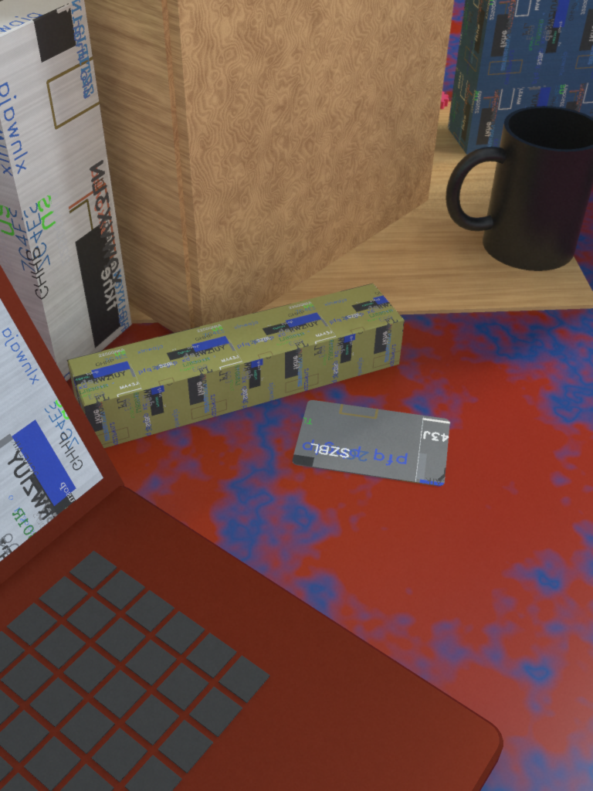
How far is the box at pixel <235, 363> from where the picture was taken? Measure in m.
about 0.500m
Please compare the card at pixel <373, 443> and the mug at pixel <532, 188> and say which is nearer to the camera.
the card
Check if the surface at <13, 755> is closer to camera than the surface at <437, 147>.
yes
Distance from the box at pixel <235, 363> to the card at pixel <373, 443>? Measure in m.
about 0.092m
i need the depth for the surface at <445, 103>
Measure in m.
about 0.829m
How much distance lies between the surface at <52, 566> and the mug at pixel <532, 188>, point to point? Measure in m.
about 0.394m
